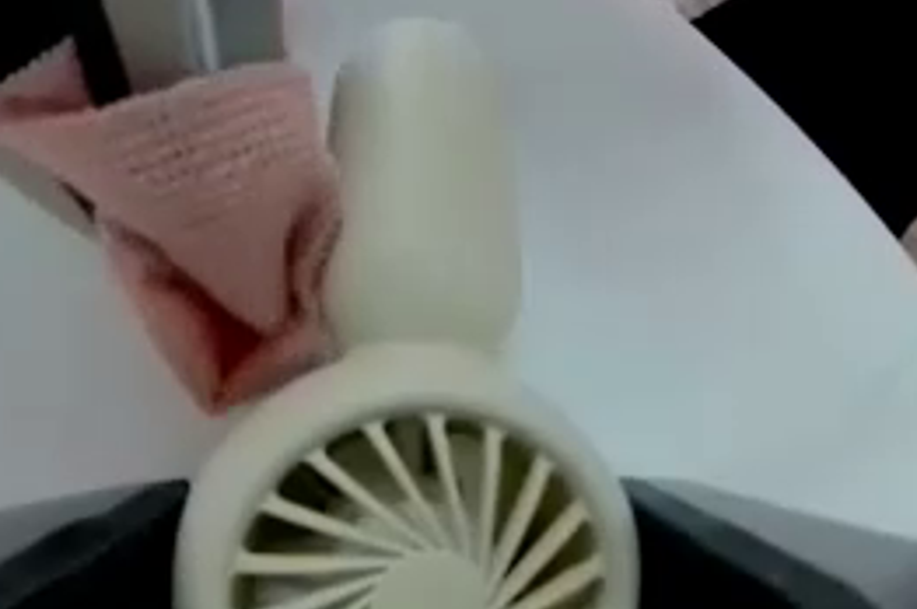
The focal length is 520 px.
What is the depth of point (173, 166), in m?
0.067
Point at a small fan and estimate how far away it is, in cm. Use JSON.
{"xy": [407, 551], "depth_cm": 8.0}
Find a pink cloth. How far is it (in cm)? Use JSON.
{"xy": [211, 190], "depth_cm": 7.1}
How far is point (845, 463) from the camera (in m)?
0.121
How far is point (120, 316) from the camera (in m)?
0.115
